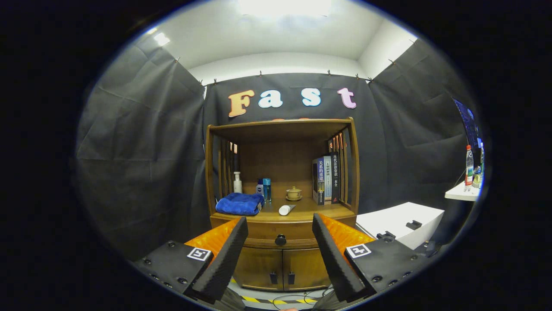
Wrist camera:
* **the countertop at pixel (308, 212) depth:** 53 centimetres
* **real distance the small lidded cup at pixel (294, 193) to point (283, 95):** 114 centimetres
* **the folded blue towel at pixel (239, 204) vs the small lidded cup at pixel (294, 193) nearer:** The folded blue towel
